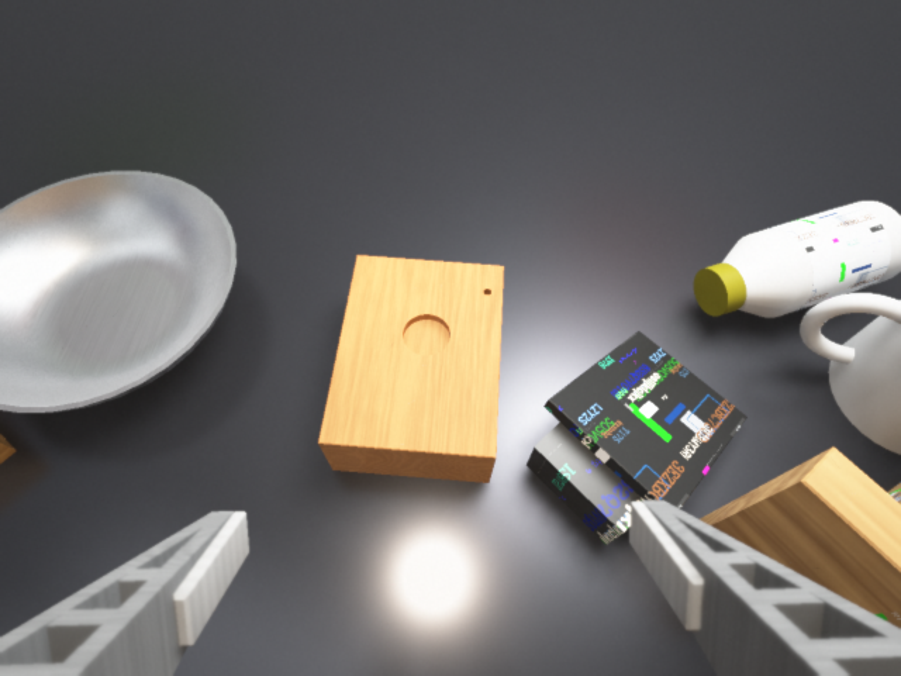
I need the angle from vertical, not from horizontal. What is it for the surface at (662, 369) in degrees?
roughly 68 deg
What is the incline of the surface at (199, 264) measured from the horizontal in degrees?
roughly 34 deg
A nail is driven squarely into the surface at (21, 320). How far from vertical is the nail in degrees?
roughly 31 deg
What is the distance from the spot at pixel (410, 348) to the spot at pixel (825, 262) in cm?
roughly 24 centimetres
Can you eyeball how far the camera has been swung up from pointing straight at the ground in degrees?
roughly 30 deg
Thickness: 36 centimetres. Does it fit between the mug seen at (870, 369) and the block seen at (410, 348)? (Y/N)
N
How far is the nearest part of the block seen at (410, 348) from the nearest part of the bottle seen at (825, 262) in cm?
roughly 12 centimetres
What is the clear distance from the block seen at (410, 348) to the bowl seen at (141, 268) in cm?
roughly 7 centimetres
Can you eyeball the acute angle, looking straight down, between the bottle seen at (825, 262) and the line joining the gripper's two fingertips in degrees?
roughly 18 deg
